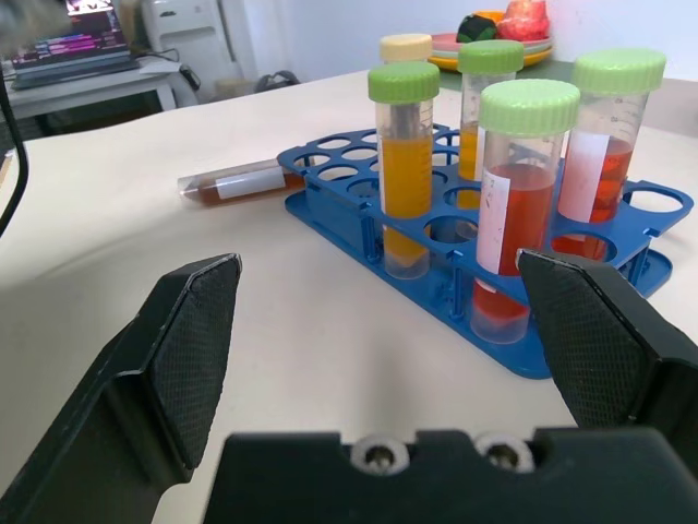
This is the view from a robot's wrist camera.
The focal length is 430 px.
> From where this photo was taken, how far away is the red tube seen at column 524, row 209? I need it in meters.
about 0.168 m
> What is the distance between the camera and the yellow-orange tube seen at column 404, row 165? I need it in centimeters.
about 22.0 cm
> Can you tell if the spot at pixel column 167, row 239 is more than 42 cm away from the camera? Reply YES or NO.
NO
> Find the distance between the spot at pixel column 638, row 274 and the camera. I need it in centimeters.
about 21.3 cm
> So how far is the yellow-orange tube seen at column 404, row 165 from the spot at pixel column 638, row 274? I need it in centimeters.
about 12.9 cm
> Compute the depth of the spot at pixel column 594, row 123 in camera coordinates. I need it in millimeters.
about 190 mm
